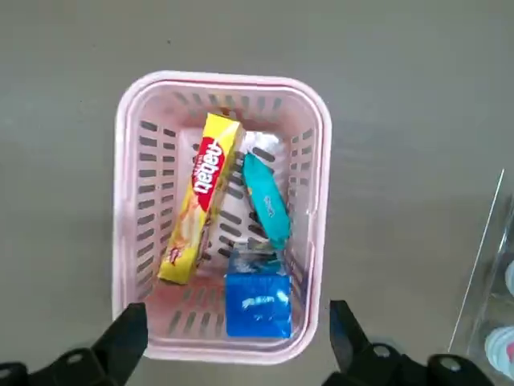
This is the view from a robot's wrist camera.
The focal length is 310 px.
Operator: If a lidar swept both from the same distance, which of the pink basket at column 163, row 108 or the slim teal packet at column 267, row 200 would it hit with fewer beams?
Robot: the slim teal packet
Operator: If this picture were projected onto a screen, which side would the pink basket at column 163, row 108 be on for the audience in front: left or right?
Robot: left
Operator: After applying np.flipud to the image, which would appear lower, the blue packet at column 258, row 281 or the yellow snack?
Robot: the yellow snack
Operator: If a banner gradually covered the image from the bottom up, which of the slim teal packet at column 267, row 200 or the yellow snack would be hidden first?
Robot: the slim teal packet
